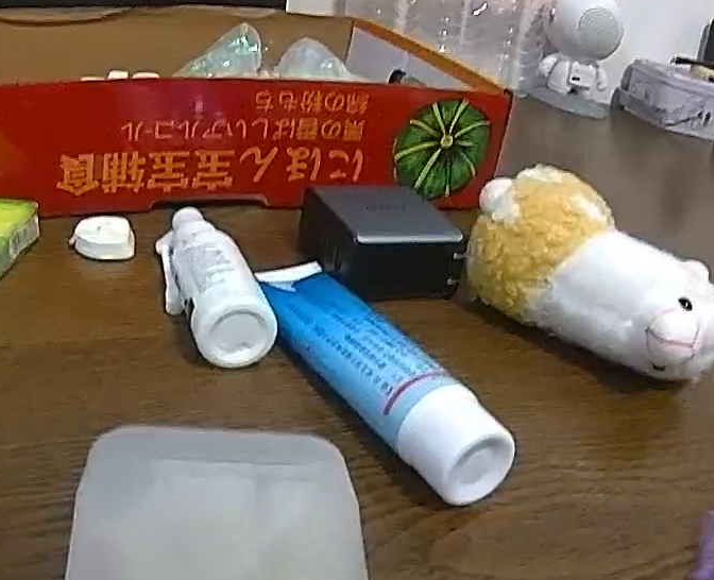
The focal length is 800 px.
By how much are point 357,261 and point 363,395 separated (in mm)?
85

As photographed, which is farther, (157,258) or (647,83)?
(647,83)

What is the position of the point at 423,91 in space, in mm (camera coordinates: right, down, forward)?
(36, -103, 403)

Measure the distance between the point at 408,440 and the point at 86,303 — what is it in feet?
0.475

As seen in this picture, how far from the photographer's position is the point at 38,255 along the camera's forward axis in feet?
1.078

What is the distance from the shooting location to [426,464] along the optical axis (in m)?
0.225

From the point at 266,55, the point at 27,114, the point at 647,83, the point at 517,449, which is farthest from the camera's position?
the point at 647,83

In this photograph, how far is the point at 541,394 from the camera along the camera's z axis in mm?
299

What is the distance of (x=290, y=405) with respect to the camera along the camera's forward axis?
263mm

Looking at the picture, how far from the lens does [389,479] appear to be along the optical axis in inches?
9.44

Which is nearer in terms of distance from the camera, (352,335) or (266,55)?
(352,335)

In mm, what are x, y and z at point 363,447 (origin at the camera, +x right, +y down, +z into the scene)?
(3, 50, 250)

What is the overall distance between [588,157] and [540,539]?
45.6cm

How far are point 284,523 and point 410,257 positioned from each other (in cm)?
19.8

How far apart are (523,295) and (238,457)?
0.632ft

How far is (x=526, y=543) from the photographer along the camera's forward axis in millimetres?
226

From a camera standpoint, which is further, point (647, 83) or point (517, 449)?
point (647, 83)

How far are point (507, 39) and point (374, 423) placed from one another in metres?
0.599

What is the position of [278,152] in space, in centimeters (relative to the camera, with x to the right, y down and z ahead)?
(-3.7, -6.9, 39.1)

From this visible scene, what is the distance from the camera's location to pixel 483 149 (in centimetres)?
43.7

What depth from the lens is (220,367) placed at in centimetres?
27.6

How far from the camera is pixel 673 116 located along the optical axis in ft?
2.681

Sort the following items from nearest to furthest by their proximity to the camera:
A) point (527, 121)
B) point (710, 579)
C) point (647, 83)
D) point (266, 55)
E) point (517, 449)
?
point (710, 579), point (517, 449), point (266, 55), point (527, 121), point (647, 83)
